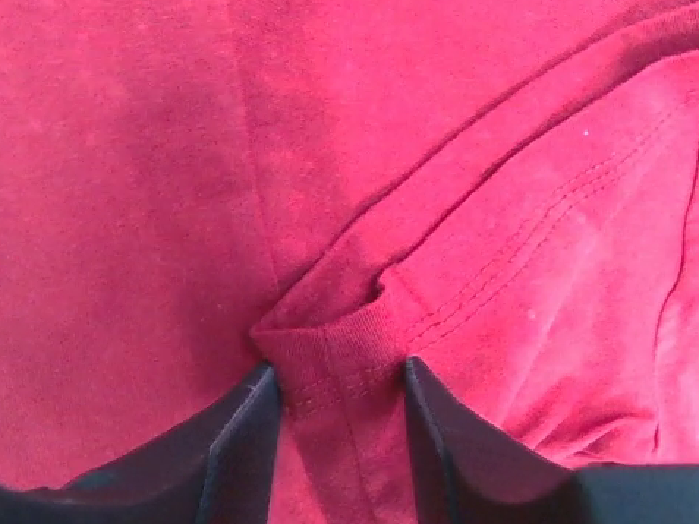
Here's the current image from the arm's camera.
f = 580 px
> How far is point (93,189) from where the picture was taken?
roughly 12.5 cm
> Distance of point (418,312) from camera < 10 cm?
no
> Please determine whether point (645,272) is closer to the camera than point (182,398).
no
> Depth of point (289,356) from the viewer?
roughly 14.3 cm
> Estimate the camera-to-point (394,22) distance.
roughly 13.4 cm
